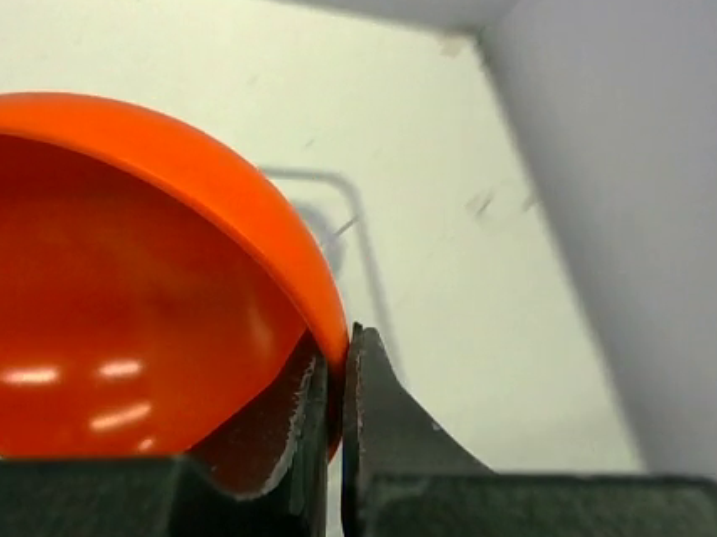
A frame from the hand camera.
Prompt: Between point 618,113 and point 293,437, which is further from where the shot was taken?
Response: Point 618,113

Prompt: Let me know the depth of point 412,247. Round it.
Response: ~65 cm

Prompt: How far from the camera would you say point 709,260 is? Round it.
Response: ~65 cm

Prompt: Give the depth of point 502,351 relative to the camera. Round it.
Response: ~64 cm

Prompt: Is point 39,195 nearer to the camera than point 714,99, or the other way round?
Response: Point 39,195

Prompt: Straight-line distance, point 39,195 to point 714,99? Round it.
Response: ~66 cm

